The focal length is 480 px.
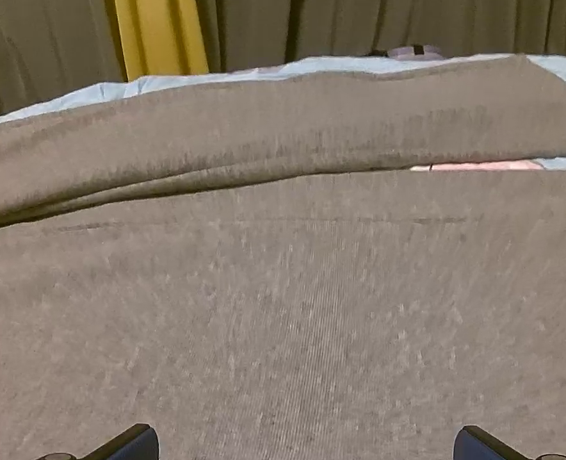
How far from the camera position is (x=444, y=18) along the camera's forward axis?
1.175 meters

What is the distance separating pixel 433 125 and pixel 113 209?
250mm

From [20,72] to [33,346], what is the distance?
48.54 inches

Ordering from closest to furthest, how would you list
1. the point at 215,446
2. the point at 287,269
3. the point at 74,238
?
the point at 215,446 < the point at 287,269 < the point at 74,238

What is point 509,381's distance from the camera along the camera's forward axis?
18.9 cm

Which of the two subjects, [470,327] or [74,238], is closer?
[470,327]

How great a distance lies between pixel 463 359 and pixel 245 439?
0.104m

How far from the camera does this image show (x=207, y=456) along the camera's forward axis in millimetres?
176

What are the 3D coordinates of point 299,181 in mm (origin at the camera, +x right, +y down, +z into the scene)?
(12, -34, 337)

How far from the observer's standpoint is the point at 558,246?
257 mm

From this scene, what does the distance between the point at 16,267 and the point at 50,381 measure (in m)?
0.110

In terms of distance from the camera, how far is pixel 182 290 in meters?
0.259

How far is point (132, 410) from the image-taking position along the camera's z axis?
0.655 ft

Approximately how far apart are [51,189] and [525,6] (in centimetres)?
129.5

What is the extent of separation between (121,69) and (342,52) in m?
0.582

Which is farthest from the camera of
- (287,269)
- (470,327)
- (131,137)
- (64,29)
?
(64,29)

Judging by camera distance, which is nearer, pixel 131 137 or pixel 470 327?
pixel 470 327

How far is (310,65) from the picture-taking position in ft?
1.915

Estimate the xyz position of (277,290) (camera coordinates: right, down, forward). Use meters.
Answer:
(-0.003, 0.032, 0.252)

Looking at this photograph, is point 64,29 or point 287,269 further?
point 64,29

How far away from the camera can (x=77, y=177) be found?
33.0cm

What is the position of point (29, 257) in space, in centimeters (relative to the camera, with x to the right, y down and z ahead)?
(-17.5, 1.2, 29.9)

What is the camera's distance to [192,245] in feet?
0.953
